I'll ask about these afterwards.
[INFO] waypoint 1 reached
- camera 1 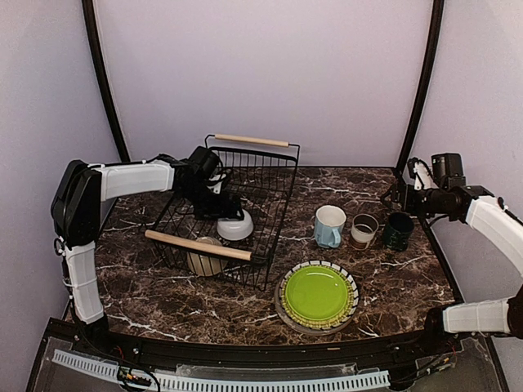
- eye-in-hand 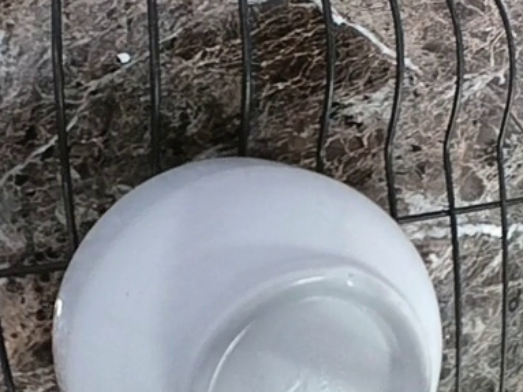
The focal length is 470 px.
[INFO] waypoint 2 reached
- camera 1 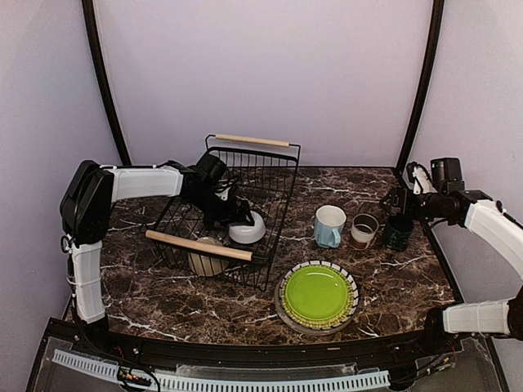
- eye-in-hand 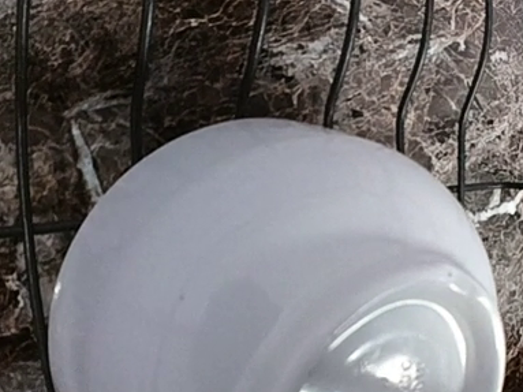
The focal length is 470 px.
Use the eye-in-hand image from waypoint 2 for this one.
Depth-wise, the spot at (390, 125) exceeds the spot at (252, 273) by 9.9 centimetres.
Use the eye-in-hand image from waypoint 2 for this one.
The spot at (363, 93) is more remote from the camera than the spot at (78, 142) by 4.4 centimetres.
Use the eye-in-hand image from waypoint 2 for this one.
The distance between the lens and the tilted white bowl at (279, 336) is 6.3 centimetres.
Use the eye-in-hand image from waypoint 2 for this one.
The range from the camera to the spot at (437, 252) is 7.8 centimetres.
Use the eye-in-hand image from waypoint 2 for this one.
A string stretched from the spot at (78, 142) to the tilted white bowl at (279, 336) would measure 8.1 centimetres.
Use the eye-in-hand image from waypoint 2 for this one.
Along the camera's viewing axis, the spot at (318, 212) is 7.5 centimetres out.
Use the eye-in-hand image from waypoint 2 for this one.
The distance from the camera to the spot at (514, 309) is 22.2 centimetres.
